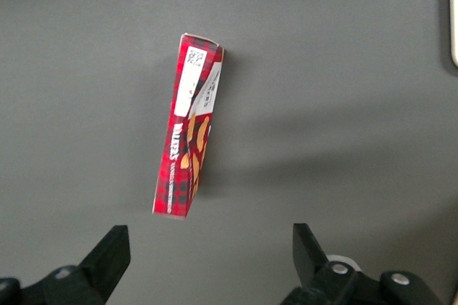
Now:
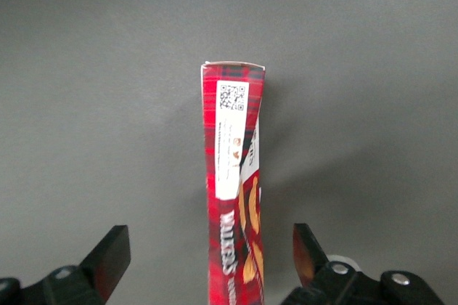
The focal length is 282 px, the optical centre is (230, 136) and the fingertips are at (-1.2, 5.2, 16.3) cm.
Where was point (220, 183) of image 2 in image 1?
[178, 106]
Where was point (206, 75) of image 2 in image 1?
[183, 41]
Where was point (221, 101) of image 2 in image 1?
[188, 58]
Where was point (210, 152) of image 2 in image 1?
[176, 87]
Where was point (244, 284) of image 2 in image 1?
[181, 168]
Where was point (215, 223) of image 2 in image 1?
[170, 128]
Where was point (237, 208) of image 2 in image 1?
[186, 124]
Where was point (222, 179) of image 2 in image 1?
[179, 103]
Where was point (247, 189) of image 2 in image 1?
[198, 121]
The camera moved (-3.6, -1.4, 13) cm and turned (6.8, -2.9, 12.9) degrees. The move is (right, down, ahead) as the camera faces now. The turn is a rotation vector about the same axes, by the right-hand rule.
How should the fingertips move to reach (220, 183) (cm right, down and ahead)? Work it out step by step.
Same point in image 1: (178, 106)
Lens distortion: small
Without the rotation = (178, 106) rotated by (-6.8, 2.9, -12.9) degrees = (191, 150)
Parallax in y = 150 − 183 = -33 px
Pixels from centre = 150 − 136 = 14 px
Depth = (focal length × move down − pixels from centre × move ahead) / parallax = (282 × (-1.4) − 14 × 13) / (-33) = (-394.8 − 182) / (-33) = -576.8 / (-33) = 17.5 cm
Right of the camera = (x − centre x) × depth / focal length = (220 − 230) × 17.5 / 282 = -0.6 cm
Down from the camera = (y − centre y) × depth / focal length = (183 − 136) × 17.5 / 282 = 2.9 cm
From the fingertips = (right, down, depth) − fingertips = (-0.6, 2.9, 17.5) − (-1.2, 5.2, 16.3) = (0.6, -2.3, 1.2) cm
Would closing now pinch that exact spot? no
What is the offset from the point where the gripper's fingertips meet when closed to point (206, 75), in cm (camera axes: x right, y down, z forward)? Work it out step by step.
Same point in image 1: (183, 41)
Lens distortion: small
Without the rotation = (183, 41) rotated by (-6.8, 2.9, -12.9) degrees = (183, 88)
Parallax in x = 183 − 206 = -23 px
Pixels from centre = 183 − 230 = -47 px
Depth = (focal length × move right − pixels from centre × move ahead) / parallax = (282 × (-3.6) − (-47) × 13) / (-23) = (-1015.2 − (-611)) / (-23) = -404.2 / (-23) = 17.6 cm
Right of the camera = (x − centre x) × depth / focal length = (206 − 230) × 17.6 / 282 = -1.5 cm
Down from the camera = (y − centre y) × depth / focal length = (75 − 136) × 17.6 / 282 = -3.8 cm
From the fingertips = (right, down, depth) − fingertips = (-1.5, -3.8, 17.6) − (-1.2, 5.2, 16.3) = (-0.3, -9.0, 1.3) cm
Would closing now pinch that exact spot? no
